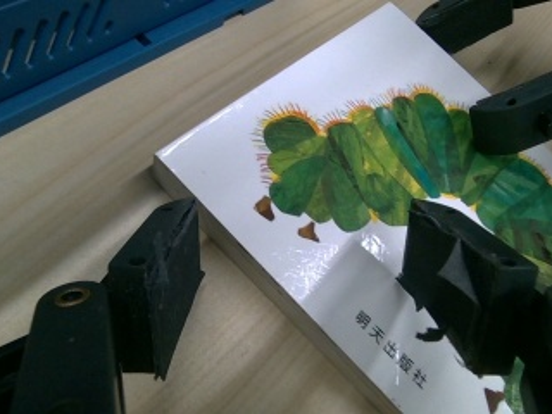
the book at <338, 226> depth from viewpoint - 11 cm
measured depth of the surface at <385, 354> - 10 cm
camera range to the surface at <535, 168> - 15 cm
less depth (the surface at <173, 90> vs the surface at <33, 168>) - the surface at <33, 168>
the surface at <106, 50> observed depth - 12 cm
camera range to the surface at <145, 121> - 12 cm
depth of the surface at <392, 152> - 13 cm
